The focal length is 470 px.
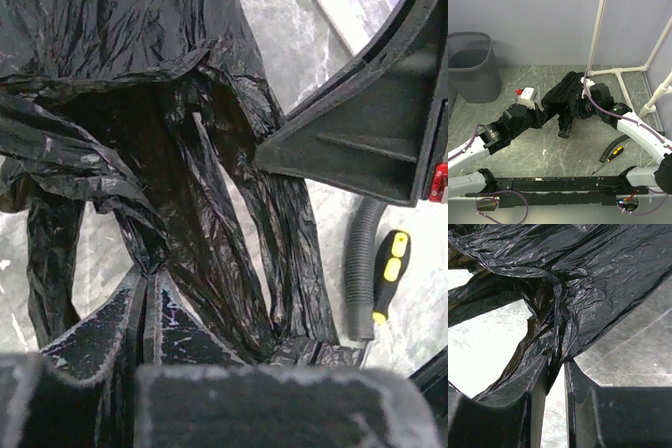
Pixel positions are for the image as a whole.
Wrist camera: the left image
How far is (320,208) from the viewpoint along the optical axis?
1.637ft

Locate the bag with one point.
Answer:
[122,98]

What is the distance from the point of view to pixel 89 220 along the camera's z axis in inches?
14.87

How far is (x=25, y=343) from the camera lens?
0.328m

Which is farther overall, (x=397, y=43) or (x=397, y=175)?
(x=397, y=175)

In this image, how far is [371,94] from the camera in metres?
0.203

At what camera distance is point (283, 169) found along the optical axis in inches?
9.21

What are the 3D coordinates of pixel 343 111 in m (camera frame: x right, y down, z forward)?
(0.052, -0.050, 0.212)

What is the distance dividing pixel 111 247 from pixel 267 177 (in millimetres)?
184

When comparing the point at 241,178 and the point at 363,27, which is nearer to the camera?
the point at 241,178

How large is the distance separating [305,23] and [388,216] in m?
0.250

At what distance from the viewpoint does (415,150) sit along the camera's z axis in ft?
0.684

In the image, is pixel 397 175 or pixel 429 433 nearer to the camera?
pixel 429 433

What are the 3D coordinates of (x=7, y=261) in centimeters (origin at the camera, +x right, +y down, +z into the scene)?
(-16.4, 2.8, 33.7)

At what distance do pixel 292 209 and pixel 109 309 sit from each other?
15.2 centimetres

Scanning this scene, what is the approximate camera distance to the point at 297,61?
1.791ft

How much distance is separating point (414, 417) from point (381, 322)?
466mm

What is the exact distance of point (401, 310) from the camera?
51.2cm
